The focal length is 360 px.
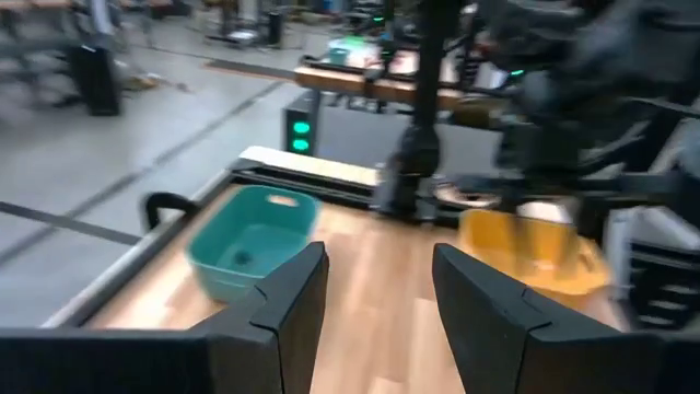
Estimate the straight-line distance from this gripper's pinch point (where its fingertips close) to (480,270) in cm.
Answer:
3.3

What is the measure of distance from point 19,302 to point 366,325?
1.719 m

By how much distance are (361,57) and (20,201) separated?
2.130 metres

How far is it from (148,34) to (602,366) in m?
7.019

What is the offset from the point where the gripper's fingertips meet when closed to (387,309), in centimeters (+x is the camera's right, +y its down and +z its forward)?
(4.3, 14.3, 41.6)

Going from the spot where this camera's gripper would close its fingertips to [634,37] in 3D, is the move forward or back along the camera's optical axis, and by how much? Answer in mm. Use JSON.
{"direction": "forward", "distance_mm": 174}

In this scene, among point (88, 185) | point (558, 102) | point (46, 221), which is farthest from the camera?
point (88, 185)

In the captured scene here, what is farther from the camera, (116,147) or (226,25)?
(226,25)

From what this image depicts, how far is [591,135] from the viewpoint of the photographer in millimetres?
322

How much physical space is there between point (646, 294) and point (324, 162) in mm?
728

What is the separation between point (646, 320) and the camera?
0.701 metres

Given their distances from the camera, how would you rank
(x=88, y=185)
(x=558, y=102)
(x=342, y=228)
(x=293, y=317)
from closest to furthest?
(x=293, y=317) → (x=558, y=102) → (x=342, y=228) → (x=88, y=185)

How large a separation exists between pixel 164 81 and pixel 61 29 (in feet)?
3.344

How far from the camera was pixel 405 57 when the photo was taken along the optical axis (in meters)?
1.903

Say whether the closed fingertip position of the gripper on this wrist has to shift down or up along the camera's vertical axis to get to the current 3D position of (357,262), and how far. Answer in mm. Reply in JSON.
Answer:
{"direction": "down", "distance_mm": 87}

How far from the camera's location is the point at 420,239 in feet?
2.218

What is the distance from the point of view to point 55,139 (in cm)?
270.8

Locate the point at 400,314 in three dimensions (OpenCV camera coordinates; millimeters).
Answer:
(71, 168, 518)

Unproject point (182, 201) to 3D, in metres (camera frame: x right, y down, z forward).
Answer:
(-0.301, 0.004, 0.624)

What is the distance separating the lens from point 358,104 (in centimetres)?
173.7

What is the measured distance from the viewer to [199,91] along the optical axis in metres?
3.992

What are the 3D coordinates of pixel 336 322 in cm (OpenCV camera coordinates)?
(-2.2, 17.1, 49.4)

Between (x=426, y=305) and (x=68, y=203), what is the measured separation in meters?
2.359

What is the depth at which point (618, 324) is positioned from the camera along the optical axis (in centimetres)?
54.4

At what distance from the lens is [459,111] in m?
1.826

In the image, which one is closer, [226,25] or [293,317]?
[293,317]
